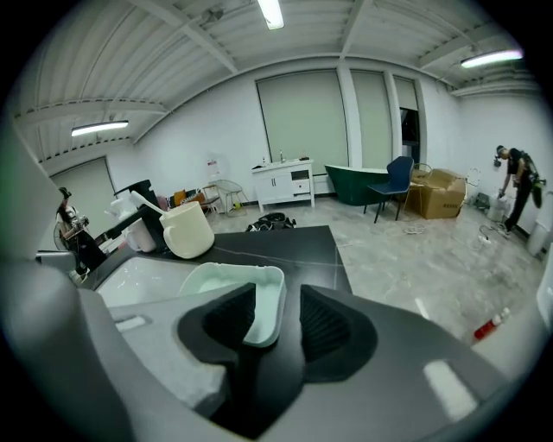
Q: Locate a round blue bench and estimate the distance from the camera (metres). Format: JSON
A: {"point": null, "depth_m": null}
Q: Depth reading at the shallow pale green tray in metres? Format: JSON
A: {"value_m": 0.17}
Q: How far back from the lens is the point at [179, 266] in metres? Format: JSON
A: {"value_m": 0.22}
